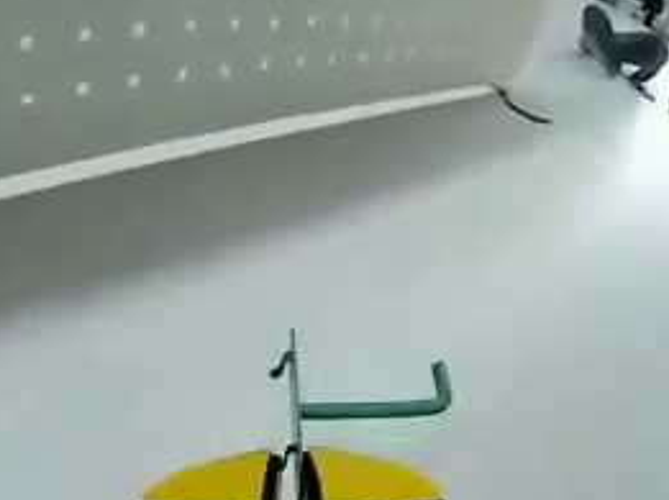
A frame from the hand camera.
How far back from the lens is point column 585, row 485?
about 19.7 centimeters
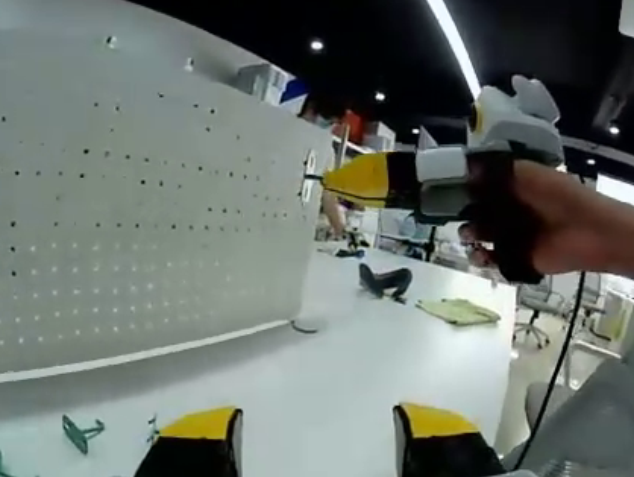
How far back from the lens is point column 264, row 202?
about 49.6 centimeters
